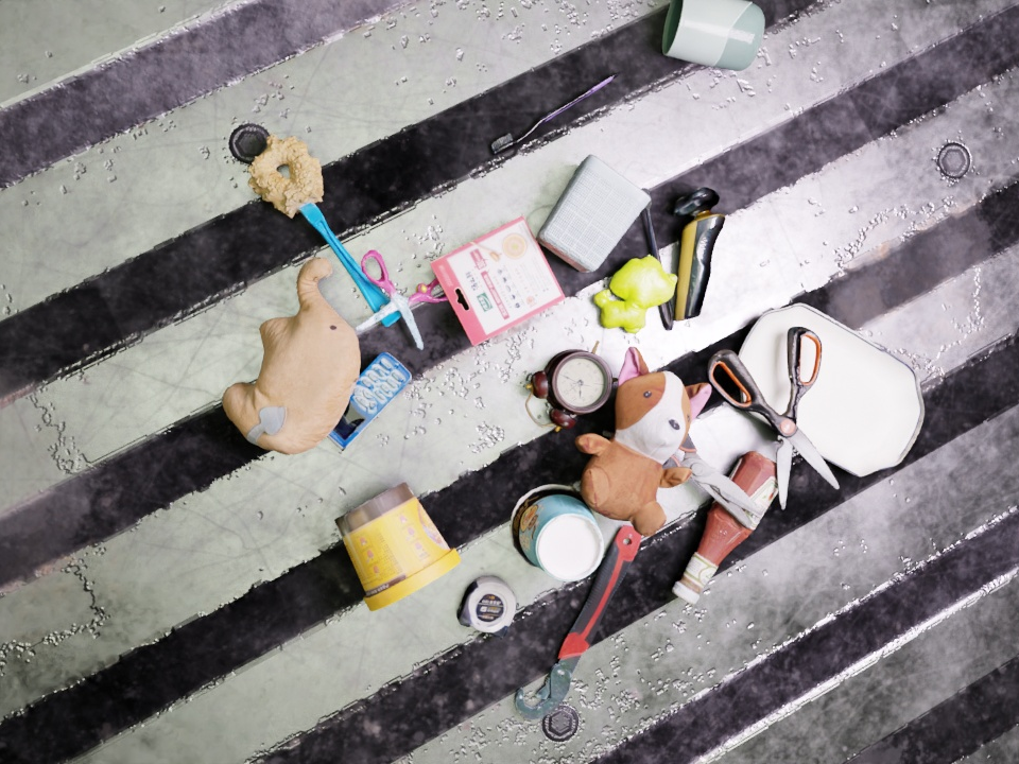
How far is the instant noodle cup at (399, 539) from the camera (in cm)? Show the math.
Opposite edges: (365, 602), (456, 550)
Actual span across the line of sight ≈ 12.2 cm
Apparent span = √((456 − 365)² + (602 − 550)²) = 105 px
Focal length ≈ 970 px
Distance from the camera = focal length × actual span ÷ apparent span = 970 × 12.2 ÷ 105 = 112.7 cm
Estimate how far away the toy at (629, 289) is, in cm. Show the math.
Opposite edges: (662, 265), (602, 326)
Actual span across the line of sight ≈ 10.6 cm
Apparent span = √((662 − 602)² + (326 − 265)²) = 86 px
Distance from the camera = focal length × actual span ÷ apparent span = 970 × 10.6 ÷ 86 = 119.6 cm
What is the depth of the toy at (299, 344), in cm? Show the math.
Opposite edges: (330, 261), (238, 430)
Actual span across the line of sight ≈ 22.0 cm
Apparent span = √((330 − 238)² + (430 − 261)²) = 192 px
Distance from the camera = focal length × actual span ÷ apparent span = 970 × 22.0 ÷ 192 = 111.1 cm
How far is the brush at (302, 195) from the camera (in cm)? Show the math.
Opposite edges: (251, 132), (388, 302)
Actual span across the line of sight ≈ 25.6 cm
Apparent span = √((388 − 251)² + (302 − 132)²) = 218 px
Distance from the camera = focal length × actual span ÷ apparent span = 970 × 25.6 ÷ 218 = 113.9 cm
